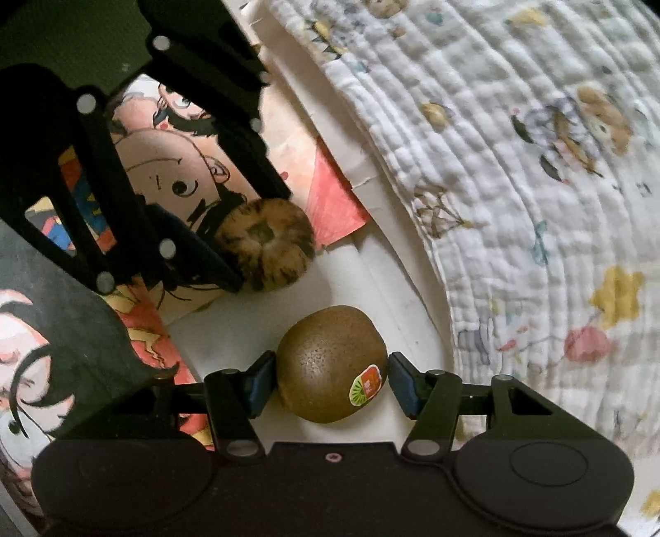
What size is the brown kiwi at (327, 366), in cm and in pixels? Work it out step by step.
Real span: about 5.6 cm
Edge pixels: (279, 390), (382, 339)
Apparent span = sqrt((382 - 279)^2 + (390 - 339)^2) = 115 px
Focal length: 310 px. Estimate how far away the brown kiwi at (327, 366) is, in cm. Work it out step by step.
Depth = focal length * real span / apparent span = 310 * 5.6 / 115 = 15.1 cm
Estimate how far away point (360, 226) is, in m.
0.216
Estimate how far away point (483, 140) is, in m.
0.122
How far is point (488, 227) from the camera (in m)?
0.136
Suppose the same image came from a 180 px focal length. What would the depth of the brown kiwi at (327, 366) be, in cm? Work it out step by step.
Depth = focal length * real span / apparent span = 180 * 5.6 / 115 = 8.8 cm
